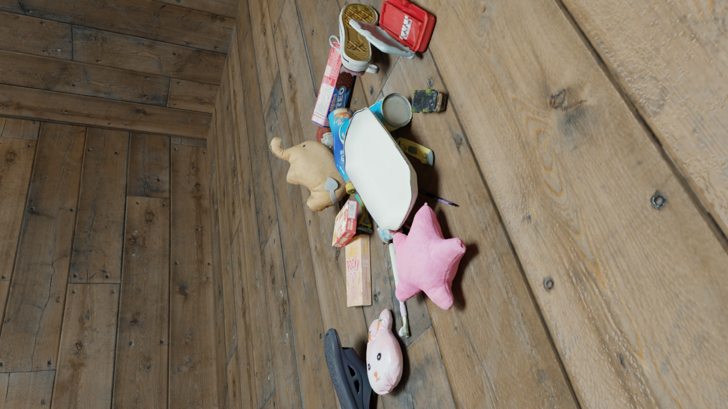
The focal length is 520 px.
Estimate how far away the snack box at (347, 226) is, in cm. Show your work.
Edges: (349, 199), (341, 247)
Physical size parallel to the image plane ≈ 11.0 cm
Size in the image = √((349 - 341)² + (247 - 199)²) = 49 px
Distance from the camera = focal length · physical size / size in the image = 520 · 11.0 / 49 = 116.7 cm
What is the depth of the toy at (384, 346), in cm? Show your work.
Edges: (384, 308), (384, 395)
Physical size parallel to the image plane ≈ 17.1 cm
Size in the image = 395 - 308 = 87 px
Distance from the camera = focal length · physical size / size in the image = 520 · 17.1 / 87 = 102.2 cm
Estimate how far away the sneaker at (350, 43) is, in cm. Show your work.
Edges: (353, 3), (353, 74)
Physical size parallel to the image plane ≈ 16.0 cm
Size in the image = 74 - 3 = 71 px
Distance from the camera = focal length · physical size / size in the image = 520 · 16.0 / 71 = 117.2 cm
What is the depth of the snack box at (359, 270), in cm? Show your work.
Edges: (358, 235), (360, 306)
Physical size parallel to the image plane ≈ 16.1 cm
Size in the image = √((360 - 358)² + (306 - 235)²) = 71 px
Distance from the camera = focal length · physical size / size in the image = 520 · 16.1 / 71 = 117.9 cm
